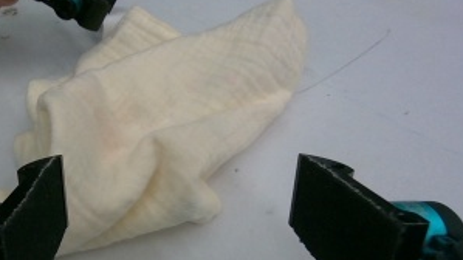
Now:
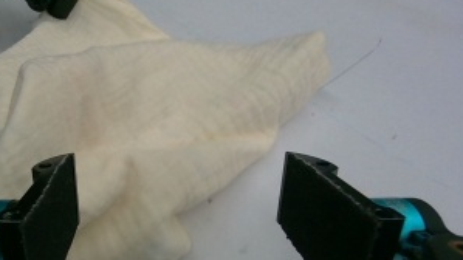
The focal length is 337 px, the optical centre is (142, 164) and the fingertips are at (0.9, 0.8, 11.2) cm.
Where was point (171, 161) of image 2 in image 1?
[188, 136]
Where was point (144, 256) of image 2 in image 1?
[183, 216]
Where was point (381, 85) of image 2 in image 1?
[391, 69]
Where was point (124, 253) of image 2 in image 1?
[164, 217]
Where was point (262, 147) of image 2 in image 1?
[269, 112]
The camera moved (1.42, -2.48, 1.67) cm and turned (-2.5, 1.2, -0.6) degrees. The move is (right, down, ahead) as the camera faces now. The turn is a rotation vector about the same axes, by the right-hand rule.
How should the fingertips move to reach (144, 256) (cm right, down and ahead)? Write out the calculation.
Match in image 1: (183, 216)
Lens distortion: small
Without the rotation = (183, 216) rotated by (2.5, -1.2, 0.6) degrees = (175, 201)
Disparity in y = 201 - 256 = -55 px
Pixels from centre = 201 - 164 = 37 px
Depth = (focal length * move down - pixels from centre * move ahead) / disparity = (337 * (-2.48) - 37 * 1.67) / (-55) = (-835.76 - 61.79) / (-55) = -897.55 / (-55) = 16.3 cm
Right of the camera = (x - centre x) * depth / focal length = (144 - 142) * 16.3 / 337 = 0.1 cm
Down from the camera = (y - centre y) * depth / focal length = (256 - 164) * 16.3 / 337 = 4.4 cm
From the fingertips = (right, down, depth) - fingertips = (0.1, 4.4, 16.3) - (0.9, 0.8, 11.2) = (-0.8, 3.6, 5.1) cm
Between the fingers? no
